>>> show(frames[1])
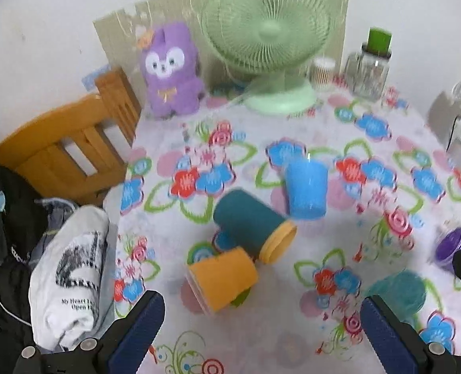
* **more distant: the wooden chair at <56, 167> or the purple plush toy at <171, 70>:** The wooden chair.
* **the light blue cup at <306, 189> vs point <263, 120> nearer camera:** The light blue cup at <306, 189>.
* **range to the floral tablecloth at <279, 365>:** 245mm.
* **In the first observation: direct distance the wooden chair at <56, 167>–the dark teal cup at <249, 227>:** 749mm.
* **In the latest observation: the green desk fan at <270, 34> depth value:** 329mm.
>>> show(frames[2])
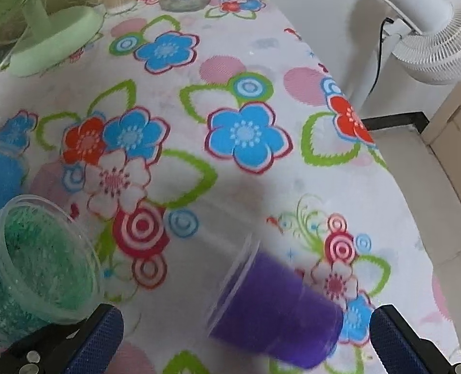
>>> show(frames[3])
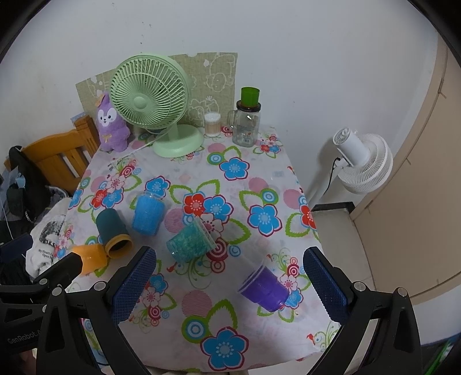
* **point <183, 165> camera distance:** 500mm.
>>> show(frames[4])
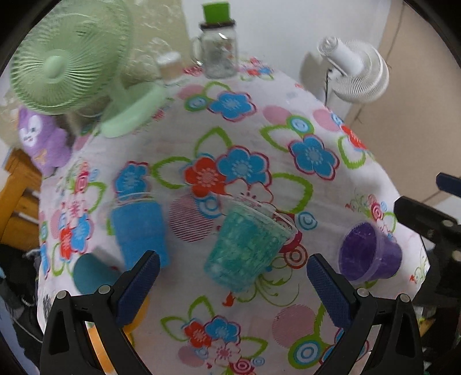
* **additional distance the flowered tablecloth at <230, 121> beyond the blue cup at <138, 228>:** 116mm.
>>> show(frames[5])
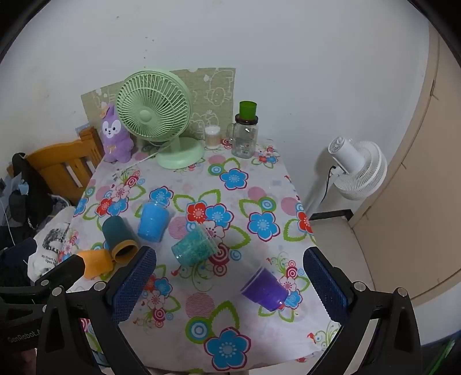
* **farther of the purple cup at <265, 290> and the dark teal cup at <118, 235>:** The dark teal cup.
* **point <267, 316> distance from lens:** 285mm.
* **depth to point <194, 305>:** 296mm.
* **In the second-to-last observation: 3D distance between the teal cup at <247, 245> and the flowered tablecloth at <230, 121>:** 215mm.
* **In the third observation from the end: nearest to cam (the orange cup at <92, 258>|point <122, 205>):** The orange cup at <92, 258>.
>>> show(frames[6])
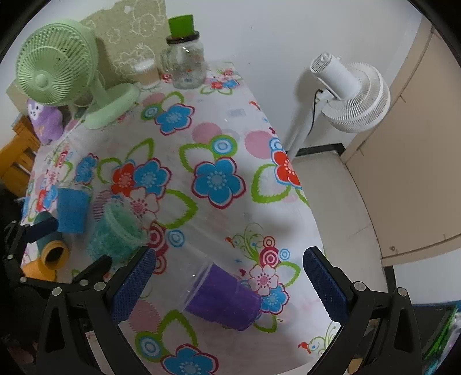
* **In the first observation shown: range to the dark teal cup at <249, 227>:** 314mm.
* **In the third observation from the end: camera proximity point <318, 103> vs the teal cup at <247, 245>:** The teal cup at <247, 245>.
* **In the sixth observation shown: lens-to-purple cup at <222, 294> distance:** 155mm.
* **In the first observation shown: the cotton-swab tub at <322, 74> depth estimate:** 534mm.
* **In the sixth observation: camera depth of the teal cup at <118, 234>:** 175mm.
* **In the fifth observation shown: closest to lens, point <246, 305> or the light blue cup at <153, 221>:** Point <246, 305>.
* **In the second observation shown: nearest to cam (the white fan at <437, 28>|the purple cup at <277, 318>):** The purple cup.
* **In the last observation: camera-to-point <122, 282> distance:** 68mm.
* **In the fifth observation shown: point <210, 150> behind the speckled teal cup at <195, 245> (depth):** 304mm.
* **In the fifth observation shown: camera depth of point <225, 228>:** 417mm.
